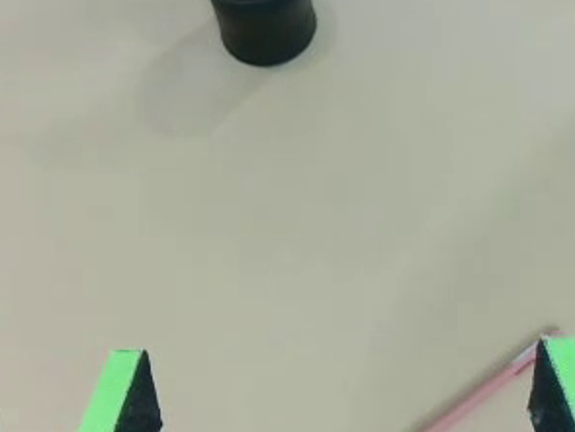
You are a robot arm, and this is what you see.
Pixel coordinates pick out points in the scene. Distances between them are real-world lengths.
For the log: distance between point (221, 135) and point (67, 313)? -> 18.6 cm
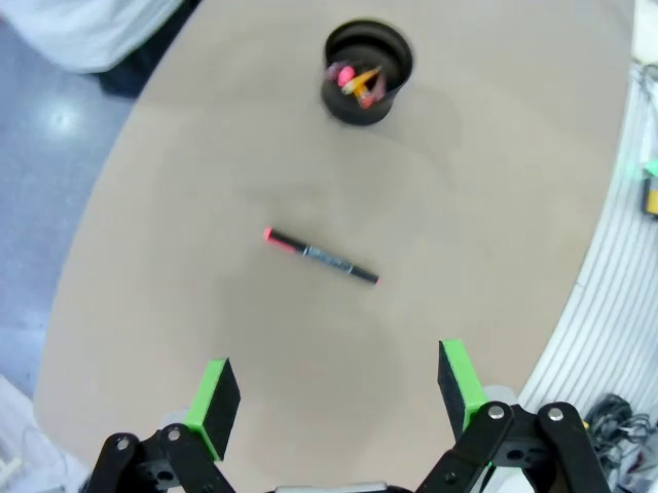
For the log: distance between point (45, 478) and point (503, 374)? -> 236.5 cm
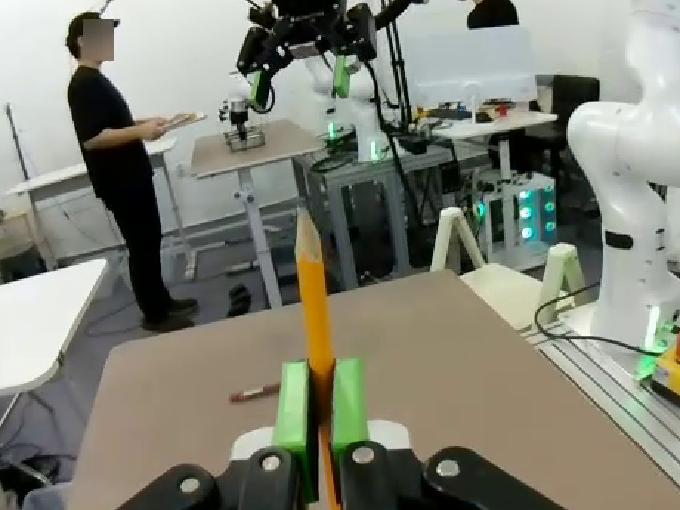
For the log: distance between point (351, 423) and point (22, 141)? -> 450.3 cm
